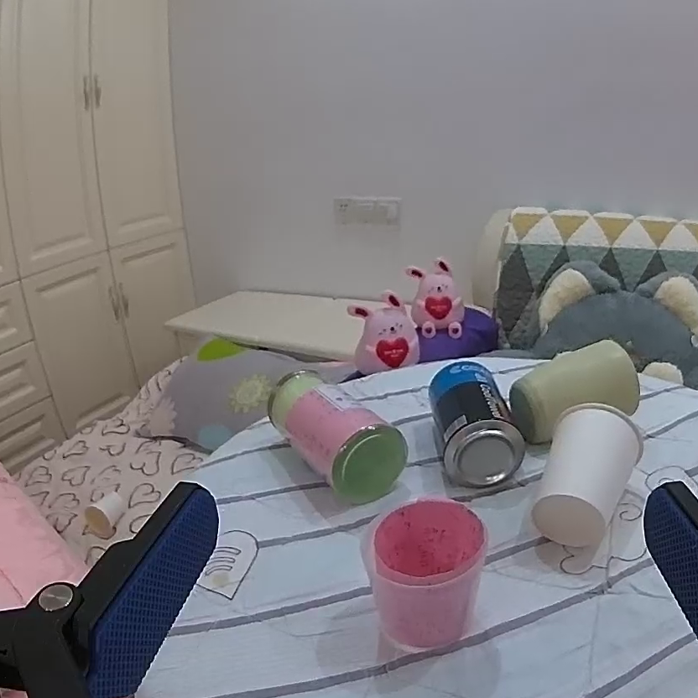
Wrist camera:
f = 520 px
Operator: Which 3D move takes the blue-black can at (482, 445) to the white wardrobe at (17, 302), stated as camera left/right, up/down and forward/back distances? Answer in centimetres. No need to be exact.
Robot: 148 centimeters to the left / 20 centimeters up / 100 centimeters forward.
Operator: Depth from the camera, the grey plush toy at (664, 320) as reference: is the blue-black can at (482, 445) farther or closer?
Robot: Closer.
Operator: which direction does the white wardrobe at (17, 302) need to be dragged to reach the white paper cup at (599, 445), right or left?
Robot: Right.
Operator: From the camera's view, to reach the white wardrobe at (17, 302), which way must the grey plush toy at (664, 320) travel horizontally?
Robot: Left.
